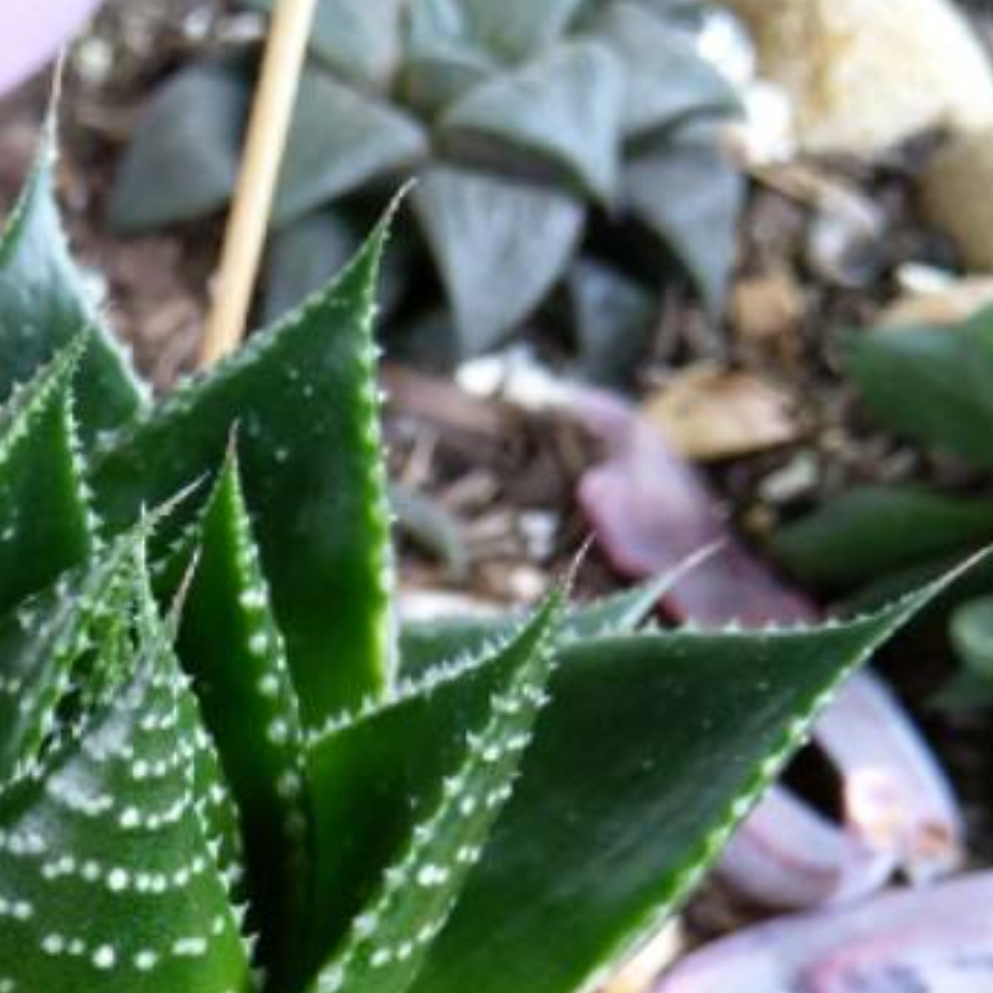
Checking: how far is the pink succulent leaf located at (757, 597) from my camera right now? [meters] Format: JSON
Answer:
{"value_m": 0.460}
